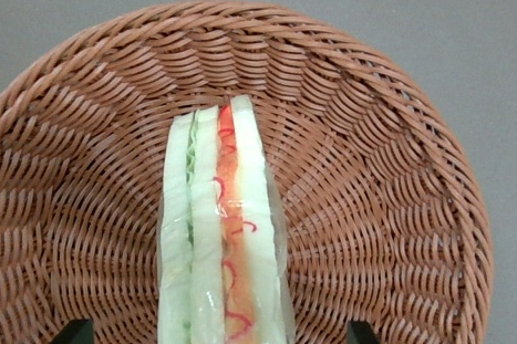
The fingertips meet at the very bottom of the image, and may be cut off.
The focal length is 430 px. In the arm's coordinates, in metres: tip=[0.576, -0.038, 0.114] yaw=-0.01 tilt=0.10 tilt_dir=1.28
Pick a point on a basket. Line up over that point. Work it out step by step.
Basket: pixel (386, 174)
Where the gripper would land: (223, 327)
Offset right in the image ~ 0.094 m
Offset up in the image ~ 0.054 m
Image right, in the arm's axes = (cos(yaw), sin(yaw)) = (cos(-0.01), sin(-0.01)) = (1.000, -0.010)
Image up, in the arm's axes = (-sin(yaw), cos(yaw)) = (0.010, 1.000)
Move = offset right * image right + offset up * image up = 0.094 * (1.000, -0.010) + 0.054 * (0.010, 1.000) = (0.095, 0.053) m
New position = tip + move = (0.576, -0.038) + (0.095, 0.053) = (0.671, 0.015) m
Distance to move = sqrt(0.095**2 + 0.053**2) = 0.109 m
Lined up to begin with (within 0.02 m)? 0.109 >= 0.02, so no
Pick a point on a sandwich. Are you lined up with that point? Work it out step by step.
Sandwich: pixel (220, 261)
Where the gripper would land: (223, 327)
Offset right in the image ~ -0.001 m
Offset up in the image ~ 0.024 m
Image right, in the arm's axes = (cos(yaw), sin(yaw)) = (cos(-0.01), sin(-0.01)) = (1.000, -0.010)
Image up, in the arm's axes = (-sin(yaw), cos(yaw)) = (0.010, 1.000)
Move = offset right * image right + offset up * image up = -0.001 * (1.000, -0.010) + 0.024 * (0.010, 1.000) = (-0.001, 0.024) m
New position = tip + move = (0.576, -0.038) + (-0.001, 0.024) = (0.575, -0.014) m
Distance to move = sqrt((-0.001)**2 + 0.024**2) = 0.024 m
Lined up (within 0.02 m)? 0.024 >= 0.02, so no
